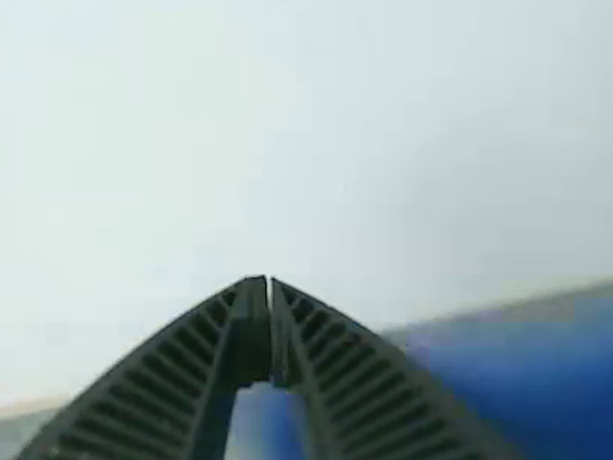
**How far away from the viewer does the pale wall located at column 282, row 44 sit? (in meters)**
0.490 m.

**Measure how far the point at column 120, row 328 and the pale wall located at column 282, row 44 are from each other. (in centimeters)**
28.3 cm.

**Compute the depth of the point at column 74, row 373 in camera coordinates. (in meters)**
0.611 m.

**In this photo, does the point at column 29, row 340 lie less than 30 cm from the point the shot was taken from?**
No.

